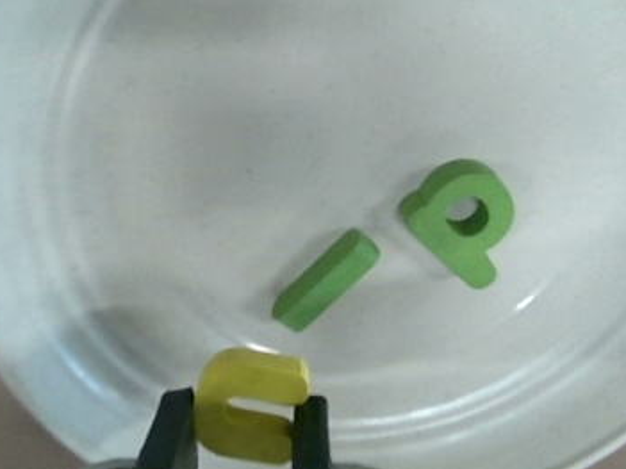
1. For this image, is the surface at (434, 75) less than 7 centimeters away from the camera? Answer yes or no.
no
